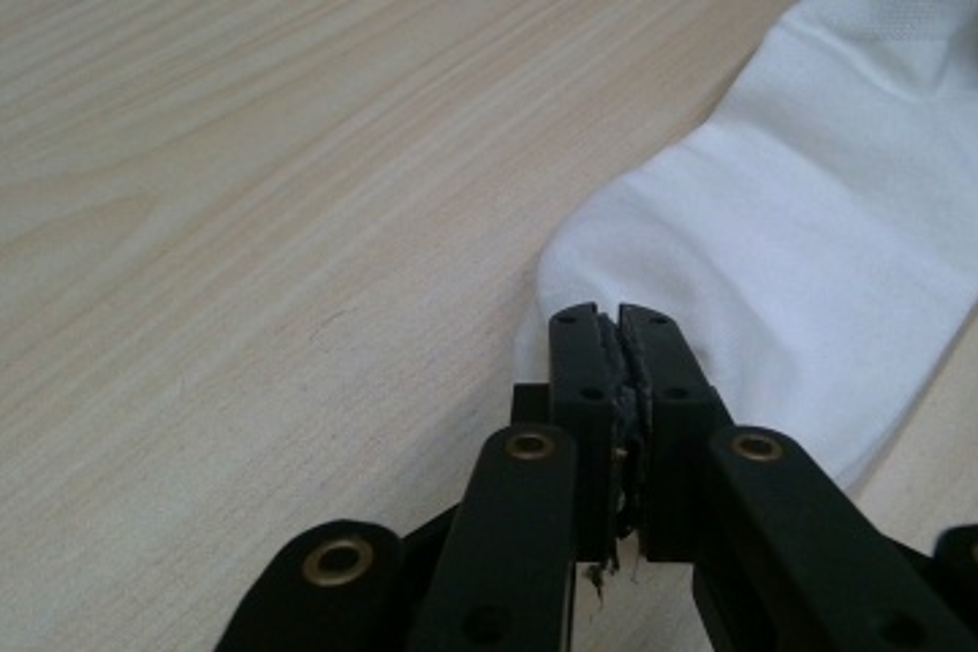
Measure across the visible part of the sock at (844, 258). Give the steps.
Real size ≈ 7.9 cm
Edge pixels: (690, 133), (949, 344)
Apparent size = √((949 − 690)² + (344 − 133)²) = 334 px
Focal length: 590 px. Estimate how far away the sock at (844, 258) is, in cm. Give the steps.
Distance = focal length × real size / apparent size = 590 × 7.9 / 334 = 14.0 cm
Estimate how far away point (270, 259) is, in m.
0.140
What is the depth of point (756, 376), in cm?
11.0
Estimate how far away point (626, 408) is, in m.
0.084
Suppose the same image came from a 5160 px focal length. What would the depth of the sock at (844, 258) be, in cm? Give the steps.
Distance = focal length × real size / apparent size = 5160 × 7.9 / 334 = 122.0 cm
